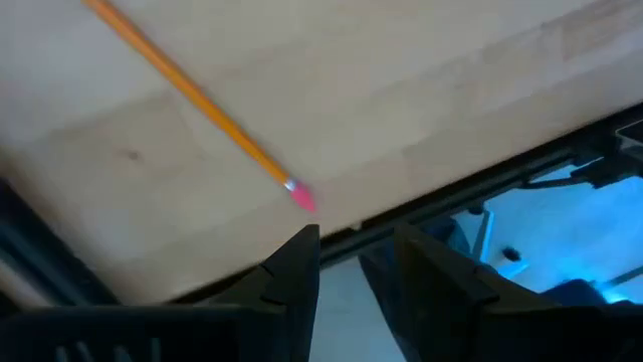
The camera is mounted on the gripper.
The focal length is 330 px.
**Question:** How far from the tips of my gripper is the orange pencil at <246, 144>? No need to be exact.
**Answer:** 0.13 m.

